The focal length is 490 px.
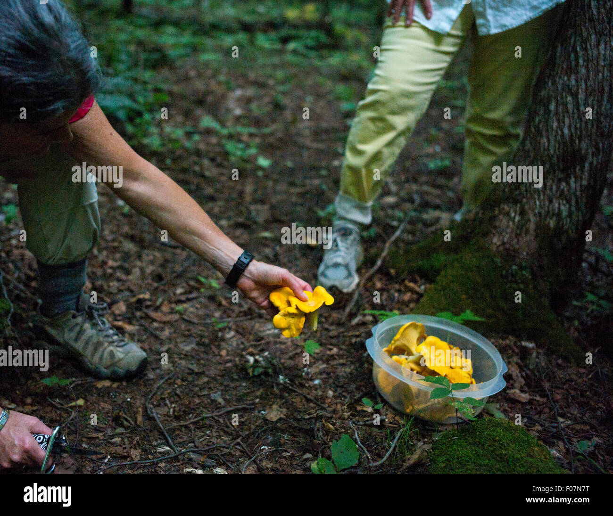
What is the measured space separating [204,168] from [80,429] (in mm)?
2574

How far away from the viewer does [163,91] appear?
518 cm

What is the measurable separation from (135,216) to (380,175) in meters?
1.87

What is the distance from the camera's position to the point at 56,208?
214 cm

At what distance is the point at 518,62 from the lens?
8.52 ft

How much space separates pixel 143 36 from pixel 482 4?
17.8 feet

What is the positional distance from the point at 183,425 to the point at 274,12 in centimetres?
826

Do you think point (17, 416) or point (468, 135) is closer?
point (17, 416)

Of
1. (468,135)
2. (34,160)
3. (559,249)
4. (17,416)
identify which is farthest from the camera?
(468,135)

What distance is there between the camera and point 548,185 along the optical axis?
2.42 m

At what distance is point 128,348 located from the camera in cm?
230

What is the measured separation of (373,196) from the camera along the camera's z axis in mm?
2854

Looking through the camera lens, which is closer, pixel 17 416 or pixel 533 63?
pixel 17 416

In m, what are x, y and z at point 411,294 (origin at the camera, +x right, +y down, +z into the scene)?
(0.60, 0.21, 2.78)

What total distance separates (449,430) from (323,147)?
3.30 m

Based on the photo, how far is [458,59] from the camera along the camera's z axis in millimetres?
7176

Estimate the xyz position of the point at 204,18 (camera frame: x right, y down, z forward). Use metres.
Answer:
(-1.65, -3.87, 7.85)

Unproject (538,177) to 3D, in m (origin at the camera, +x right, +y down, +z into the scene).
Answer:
(1.17, -0.41, 2.44)

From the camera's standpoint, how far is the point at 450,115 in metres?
5.26

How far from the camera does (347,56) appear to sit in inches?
274

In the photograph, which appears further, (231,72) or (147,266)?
(231,72)

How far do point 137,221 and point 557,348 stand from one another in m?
2.79

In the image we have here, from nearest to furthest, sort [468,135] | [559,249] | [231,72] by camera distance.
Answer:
1. [559,249]
2. [468,135]
3. [231,72]
